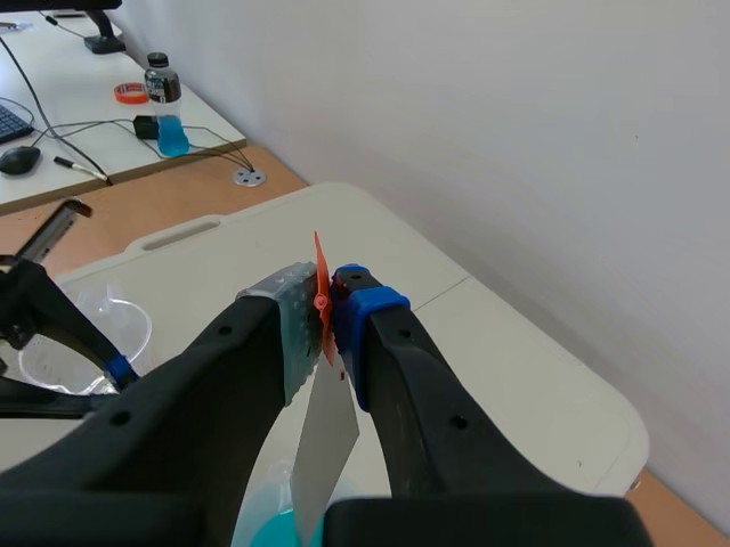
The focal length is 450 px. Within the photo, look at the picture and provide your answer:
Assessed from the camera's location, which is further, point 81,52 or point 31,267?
point 81,52

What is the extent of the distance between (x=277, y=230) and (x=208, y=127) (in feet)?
2.29

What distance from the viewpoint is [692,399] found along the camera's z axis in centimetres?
57.7

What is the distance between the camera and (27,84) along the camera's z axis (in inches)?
45.76

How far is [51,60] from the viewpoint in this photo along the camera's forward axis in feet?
4.22

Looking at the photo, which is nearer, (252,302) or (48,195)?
(252,302)

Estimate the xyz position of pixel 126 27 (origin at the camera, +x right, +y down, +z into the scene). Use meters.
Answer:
(-0.834, -0.827, 1.494)

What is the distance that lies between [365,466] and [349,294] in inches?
13.23

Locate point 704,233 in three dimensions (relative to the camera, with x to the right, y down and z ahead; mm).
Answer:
(371, -43, 492)

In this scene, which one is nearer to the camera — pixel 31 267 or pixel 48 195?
pixel 31 267

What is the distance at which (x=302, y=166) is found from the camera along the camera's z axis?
1043 millimetres

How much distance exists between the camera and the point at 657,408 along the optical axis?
24.49 inches

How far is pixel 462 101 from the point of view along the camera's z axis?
65.6cm

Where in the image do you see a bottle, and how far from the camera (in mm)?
(163, 94), 939 mm

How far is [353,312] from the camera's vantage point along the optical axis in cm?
10.5

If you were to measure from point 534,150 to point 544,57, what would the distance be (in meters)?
0.12

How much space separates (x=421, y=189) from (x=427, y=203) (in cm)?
2.6

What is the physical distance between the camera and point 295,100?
3.136ft
